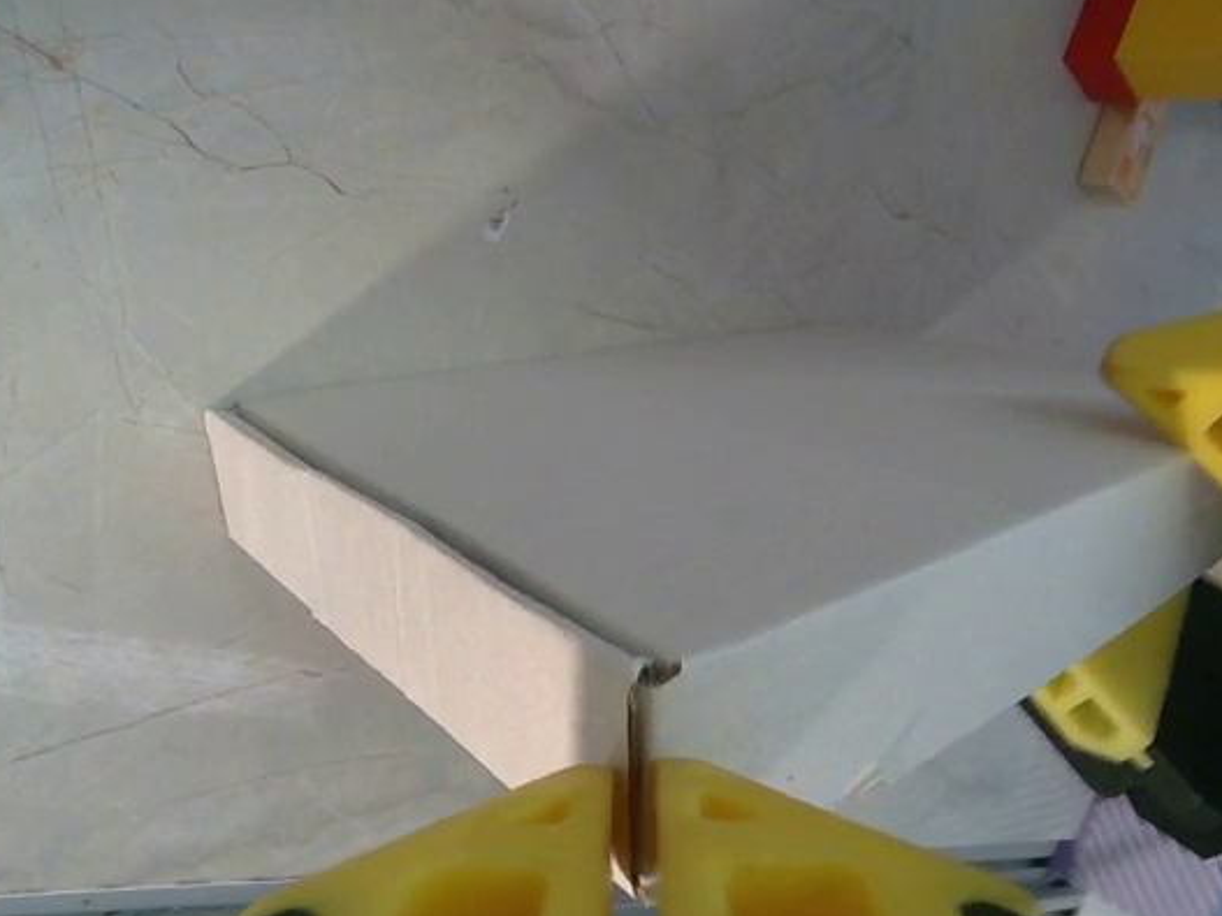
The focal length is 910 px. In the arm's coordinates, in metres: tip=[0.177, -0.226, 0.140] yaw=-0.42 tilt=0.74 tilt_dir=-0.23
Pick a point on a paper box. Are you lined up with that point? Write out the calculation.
Paper box: pixel (784, 557)
Spot straight below the gripper: (466, 688)
Gap right in the image ≈ 0.033 m
Gap up in the image ≈ 0.016 m
Image right, in the arm's axes = (cos(yaw), sin(yaw)) = (cos(-0.42), sin(-0.42)) = (0.913, -0.408)
Image up, in the arm's axes = (-sin(yaw), cos(yaw)) = (0.408, 0.913)
Move = gap right · image right + gap up · image up = 0.033 · (0.913, -0.408) + 0.016 · (0.408, 0.913) = (0.037, 0.001) m
Target = tip + move = (0.177, -0.226) + (0.037, 0.001) = (0.214, -0.225) m
Length of the move = √(0.037² + 0.001²) = 0.037 m
Lined up (within 0.02 m)? 0.037 ≥ 0.02, so no
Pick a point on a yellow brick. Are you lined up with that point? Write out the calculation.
Yellow brick: pixel (1202, 33)
Spot straight below the gripper: (466, 688)
Gap right in the image ≈ 0.327 m
Gap up in the image ≈ 0.104 m
Image right, in the arm's axes = (cos(yaw), sin(yaw)) = (cos(-0.42), sin(-0.42)) = (0.913, -0.408)
Image up, in the arm's axes = (-sin(yaw), cos(yaw)) = (0.408, 0.913)
Move = gap right · image right + gap up · image up = 0.327 · (0.913, -0.408) + 0.104 · (0.408, 0.913) = (0.341, -0.038) m
Target = tip + move = (0.177, -0.226) + (0.341, -0.038) = (0.518, -0.264) m
Length of the move = √(0.341² + (-0.038)²) = 0.343 m
Lined up (within 0.02 m)? 0.343 ≥ 0.02, so no
